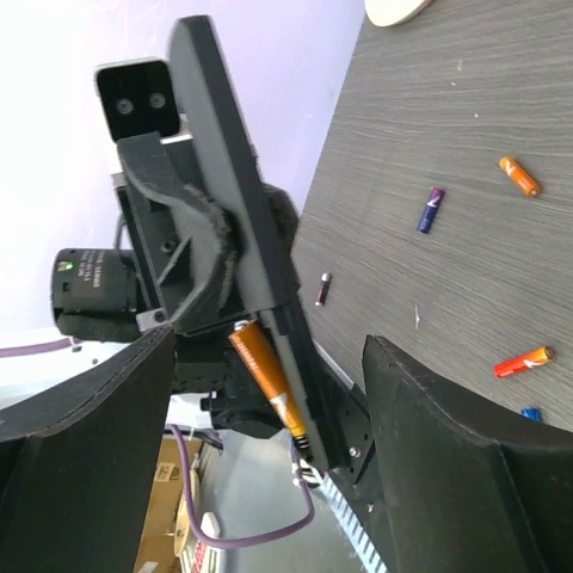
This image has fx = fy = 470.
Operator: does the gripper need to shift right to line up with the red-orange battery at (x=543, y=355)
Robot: Yes.
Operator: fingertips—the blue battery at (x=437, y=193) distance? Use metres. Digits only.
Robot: 0.331
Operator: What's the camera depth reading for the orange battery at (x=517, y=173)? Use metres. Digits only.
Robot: 0.344
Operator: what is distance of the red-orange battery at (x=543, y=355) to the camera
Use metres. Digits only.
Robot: 0.300
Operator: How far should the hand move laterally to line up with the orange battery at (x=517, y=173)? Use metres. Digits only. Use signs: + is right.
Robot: +0.181
